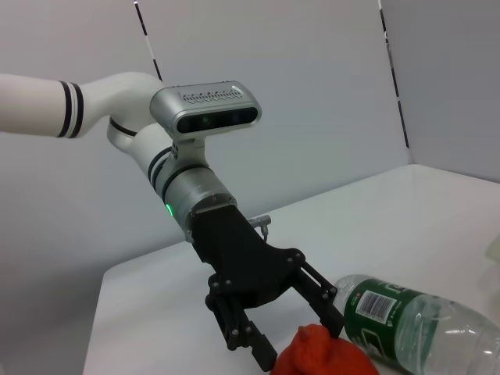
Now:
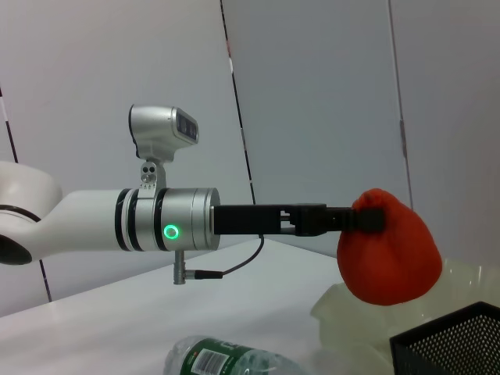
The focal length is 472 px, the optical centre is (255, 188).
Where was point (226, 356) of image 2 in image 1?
[393, 300]
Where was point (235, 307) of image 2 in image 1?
[390, 240]
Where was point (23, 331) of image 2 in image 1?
[189, 258]
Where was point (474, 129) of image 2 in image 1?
out of view
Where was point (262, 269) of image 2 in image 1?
[415, 198]
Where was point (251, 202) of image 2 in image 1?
[398, 125]
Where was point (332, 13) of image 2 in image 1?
out of view
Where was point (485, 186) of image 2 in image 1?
out of view
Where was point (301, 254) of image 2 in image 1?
[461, 180]
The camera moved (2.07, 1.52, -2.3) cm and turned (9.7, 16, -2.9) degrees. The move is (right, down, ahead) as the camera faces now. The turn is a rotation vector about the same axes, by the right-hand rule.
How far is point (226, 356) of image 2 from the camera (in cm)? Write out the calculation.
Match in image 1: (393, 300)
Lens distortion: small
Without the rotation = (393, 300) rotated by (-9.7, -16, 2.9) degrees = (253, 386)
Disparity in y = 386 - 356 = 30 px
Pixels from centre = 386 - 188 = 198 px
Depth = (focal length * move down - pixels from centre * move ahead) / disparity = (472 * 1.52 - 198 * (-2.3)) / 30 = (717.44 - (-455.4)) / 30 = 1172.84 / 30 = 39.1 cm
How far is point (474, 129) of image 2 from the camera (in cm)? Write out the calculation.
Match in image 1: out of view, so can't triangulate
Depth by eye ≈ 50.8 cm
